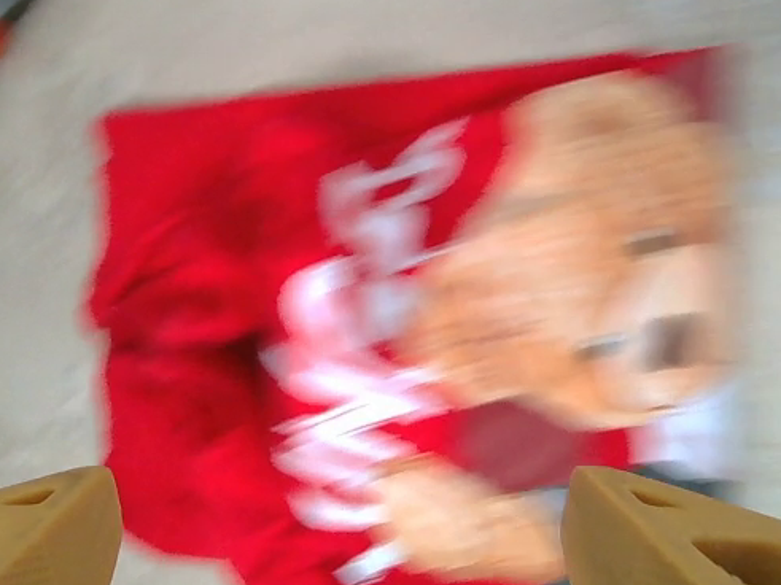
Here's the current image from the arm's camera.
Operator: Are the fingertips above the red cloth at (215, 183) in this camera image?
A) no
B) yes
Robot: A)
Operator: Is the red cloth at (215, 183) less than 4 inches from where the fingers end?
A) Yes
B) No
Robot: B)
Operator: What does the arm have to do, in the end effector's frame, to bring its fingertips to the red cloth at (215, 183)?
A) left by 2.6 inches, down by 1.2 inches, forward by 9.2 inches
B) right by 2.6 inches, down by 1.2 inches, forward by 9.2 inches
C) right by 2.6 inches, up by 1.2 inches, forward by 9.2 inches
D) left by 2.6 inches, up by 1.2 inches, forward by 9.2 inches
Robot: A)
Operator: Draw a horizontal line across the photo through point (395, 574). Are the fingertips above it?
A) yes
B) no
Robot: A)
